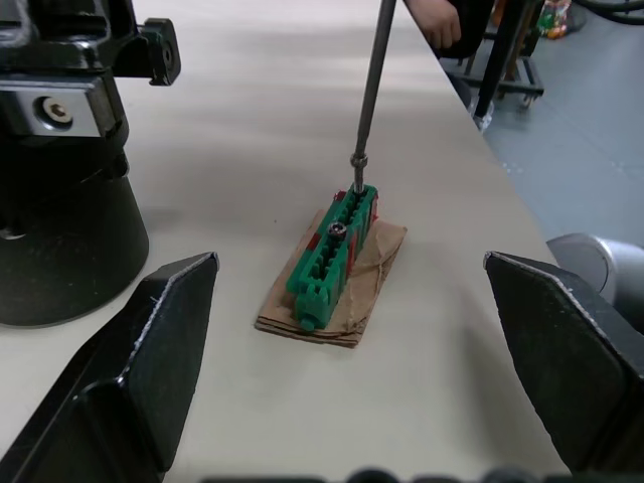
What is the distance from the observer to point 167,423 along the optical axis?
6.7 cm

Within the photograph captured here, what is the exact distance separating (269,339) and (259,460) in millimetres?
28

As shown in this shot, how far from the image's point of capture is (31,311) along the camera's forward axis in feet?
0.315

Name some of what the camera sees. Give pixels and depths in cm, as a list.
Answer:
- small tan-and-green block [332,260]: 10.1 cm

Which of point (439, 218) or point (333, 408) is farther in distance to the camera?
point (439, 218)

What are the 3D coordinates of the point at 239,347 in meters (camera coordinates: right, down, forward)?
(-0.020, 0.027, 0.099)

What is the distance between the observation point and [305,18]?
309mm

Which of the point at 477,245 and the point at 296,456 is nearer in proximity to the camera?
the point at 296,456

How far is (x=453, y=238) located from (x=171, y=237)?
90 mm

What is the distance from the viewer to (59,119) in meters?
0.070

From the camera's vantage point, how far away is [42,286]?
0.302ft

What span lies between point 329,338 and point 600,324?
57mm

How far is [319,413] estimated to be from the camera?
0.087 m

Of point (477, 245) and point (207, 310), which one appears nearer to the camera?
point (207, 310)

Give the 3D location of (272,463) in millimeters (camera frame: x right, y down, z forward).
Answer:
(-10, 45, 80)

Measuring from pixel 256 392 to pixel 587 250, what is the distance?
265mm

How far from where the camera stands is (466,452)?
0.082m

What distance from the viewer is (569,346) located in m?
0.067
